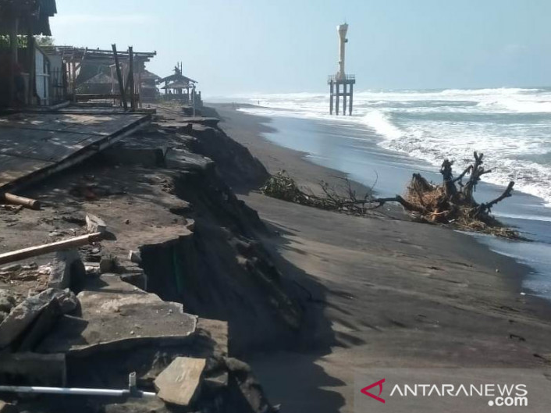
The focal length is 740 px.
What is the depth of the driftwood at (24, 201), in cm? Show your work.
Edge pixels: (3, 196), (40, 206)
Real size ≈ 39.2 cm
Apparent size = √((40 - 3)² + (206 - 196)²) = 38 px
Depth = focal length × real size / apparent size = 740 × 39.2 / 38 = 763.4 cm
